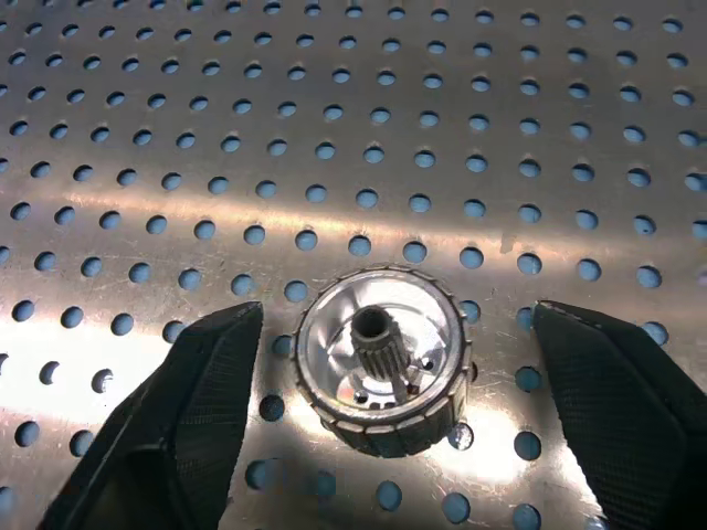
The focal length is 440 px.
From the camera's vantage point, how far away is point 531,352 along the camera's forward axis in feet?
0.367

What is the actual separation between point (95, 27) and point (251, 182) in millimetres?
112

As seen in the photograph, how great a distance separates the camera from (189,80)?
0.164 meters

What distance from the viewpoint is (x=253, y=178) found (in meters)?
0.142

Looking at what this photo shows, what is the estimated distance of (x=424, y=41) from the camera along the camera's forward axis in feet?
0.530

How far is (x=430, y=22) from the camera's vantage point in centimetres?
16.5

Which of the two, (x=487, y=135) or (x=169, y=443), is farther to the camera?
(x=487, y=135)

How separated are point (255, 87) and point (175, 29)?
51 millimetres

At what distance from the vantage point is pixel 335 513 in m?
0.101

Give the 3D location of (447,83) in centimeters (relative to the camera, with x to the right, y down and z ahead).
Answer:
(3.5, -6.3, 15.2)

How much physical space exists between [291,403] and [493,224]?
3.00 inches

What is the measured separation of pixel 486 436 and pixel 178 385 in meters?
0.073

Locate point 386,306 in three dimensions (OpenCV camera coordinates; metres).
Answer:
(0.009, 0.009, 0.098)

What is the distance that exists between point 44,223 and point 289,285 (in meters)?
0.086

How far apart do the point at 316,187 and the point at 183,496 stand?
0.097 metres

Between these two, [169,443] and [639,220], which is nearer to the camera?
[169,443]

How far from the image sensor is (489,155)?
0.456 ft

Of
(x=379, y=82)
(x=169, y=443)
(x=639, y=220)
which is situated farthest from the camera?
(x=379, y=82)

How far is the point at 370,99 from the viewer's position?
152 millimetres

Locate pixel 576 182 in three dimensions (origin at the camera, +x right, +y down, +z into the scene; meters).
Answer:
(0.070, -0.025, 0.133)

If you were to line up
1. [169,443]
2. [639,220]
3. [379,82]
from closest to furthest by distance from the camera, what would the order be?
[169,443], [639,220], [379,82]

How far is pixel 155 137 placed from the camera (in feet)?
0.503

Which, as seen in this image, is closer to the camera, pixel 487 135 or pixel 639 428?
pixel 639 428
